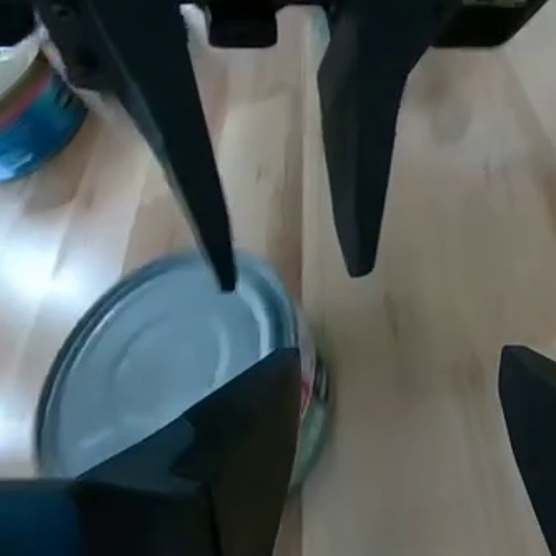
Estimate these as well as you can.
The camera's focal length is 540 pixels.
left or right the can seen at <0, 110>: left
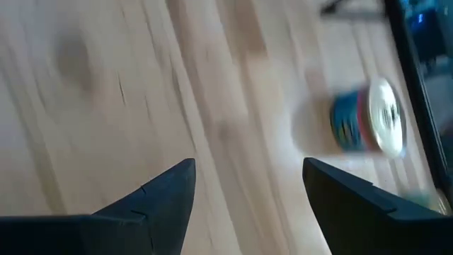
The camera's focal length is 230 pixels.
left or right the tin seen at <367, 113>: right
